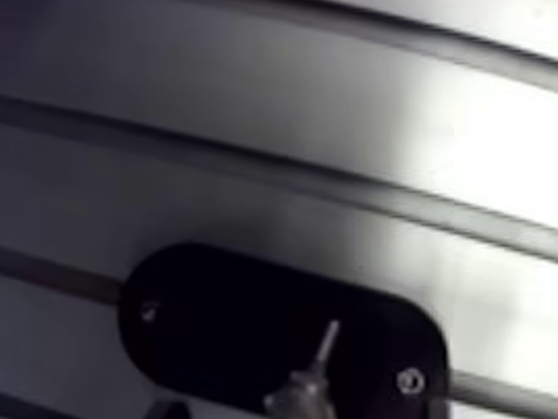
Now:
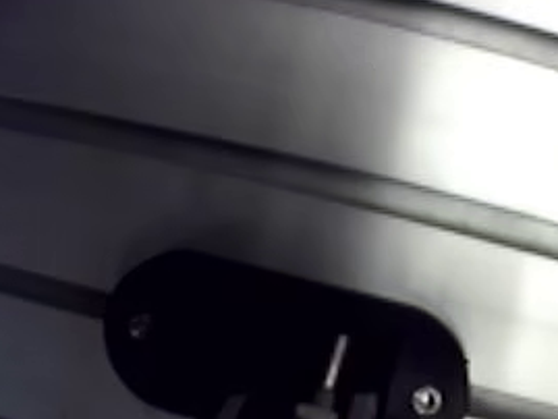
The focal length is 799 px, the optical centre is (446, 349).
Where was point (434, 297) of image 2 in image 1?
[424, 290]
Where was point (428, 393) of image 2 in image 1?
[412, 374]
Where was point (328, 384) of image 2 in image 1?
[320, 359]
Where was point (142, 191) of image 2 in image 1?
[157, 189]
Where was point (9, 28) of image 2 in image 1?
[38, 36]
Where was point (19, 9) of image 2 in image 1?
[48, 19]
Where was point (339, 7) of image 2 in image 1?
[341, 25]
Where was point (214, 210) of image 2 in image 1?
[224, 207]
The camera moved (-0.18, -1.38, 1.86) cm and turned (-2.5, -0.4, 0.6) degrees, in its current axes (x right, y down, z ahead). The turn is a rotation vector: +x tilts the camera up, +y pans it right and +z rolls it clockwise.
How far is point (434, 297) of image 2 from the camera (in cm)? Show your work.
In image 1: (424, 290)
Lens distortion: small
Corrected for the turn = (424, 290) rotated by (2.5, 0.4, -0.6) degrees = (429, 255)
Parallax in y = 255 − 297 = -42 px
Pixels from centre = 255 − 349 = -94 px
Depth = (focal length × move down − pixels from centre × move ahead) ÷ parallax = (799 × (-1.38) − (-94) × 1.86) ÷ (-42) = (-1102.62 − (-174.84)) ÷ (-42) = -927.78 ÷ (-42) = 22.1 cm
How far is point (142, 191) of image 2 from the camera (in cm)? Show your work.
In image 1: (157, 189)
Lens distortion: too large to triangulate
Estimated depth ≈ 20.9 cm
